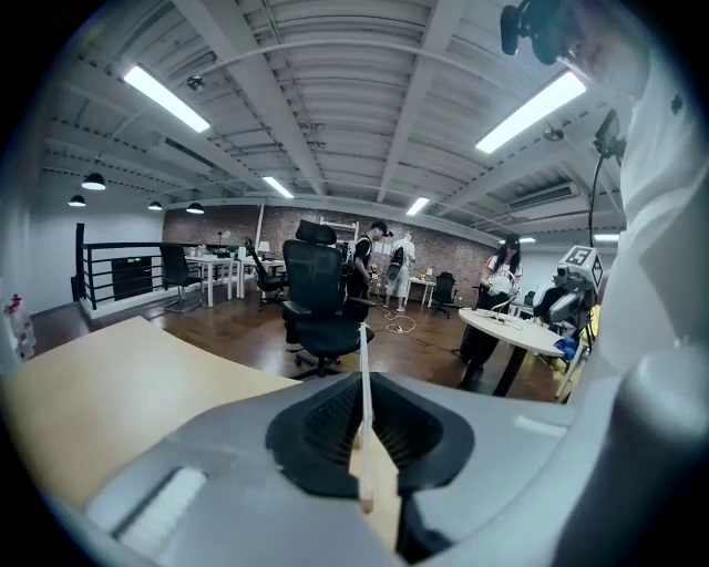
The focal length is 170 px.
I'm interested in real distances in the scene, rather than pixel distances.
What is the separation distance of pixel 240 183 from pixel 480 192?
5.64 meters

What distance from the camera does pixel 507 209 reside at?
9.010ft

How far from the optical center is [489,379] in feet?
4.54

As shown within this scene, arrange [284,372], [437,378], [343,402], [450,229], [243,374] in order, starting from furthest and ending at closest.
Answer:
[450,229]
[437,378]
[284,372]
[243,374]
[343,402]

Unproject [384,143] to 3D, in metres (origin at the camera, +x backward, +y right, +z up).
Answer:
(-2.076, 0.401, 2.177)

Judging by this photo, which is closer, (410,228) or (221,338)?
(221,338)

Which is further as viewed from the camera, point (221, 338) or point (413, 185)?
point (413, 185)

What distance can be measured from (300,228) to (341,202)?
3550mm

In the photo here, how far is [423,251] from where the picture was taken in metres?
4.39

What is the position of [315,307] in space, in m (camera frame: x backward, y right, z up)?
(-1.212, -0.321, -0.157)

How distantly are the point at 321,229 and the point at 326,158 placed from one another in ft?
8.12

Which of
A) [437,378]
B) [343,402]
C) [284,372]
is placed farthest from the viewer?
[437,378]

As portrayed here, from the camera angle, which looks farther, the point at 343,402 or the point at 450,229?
the point at 450,229

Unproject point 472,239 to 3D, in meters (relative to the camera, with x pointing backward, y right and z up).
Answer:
(-4.159, 3.251, 1.331)

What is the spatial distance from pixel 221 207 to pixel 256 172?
1872 millimetres

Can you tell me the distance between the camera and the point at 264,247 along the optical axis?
2737 mm

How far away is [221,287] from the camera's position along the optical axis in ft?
10.37

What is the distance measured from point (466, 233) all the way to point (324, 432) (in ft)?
17.54

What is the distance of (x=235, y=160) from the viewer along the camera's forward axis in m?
2.55

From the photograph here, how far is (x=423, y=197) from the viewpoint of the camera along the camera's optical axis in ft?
8.63

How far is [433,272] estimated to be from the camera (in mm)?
4435

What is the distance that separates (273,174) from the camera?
3.35 meters

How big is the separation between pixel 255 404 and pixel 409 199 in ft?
15.09
